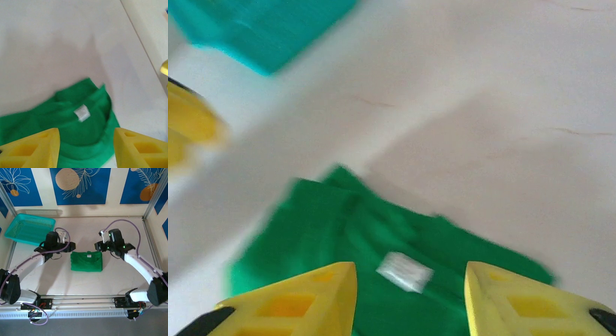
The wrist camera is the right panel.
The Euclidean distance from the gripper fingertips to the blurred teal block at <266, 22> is 15in.
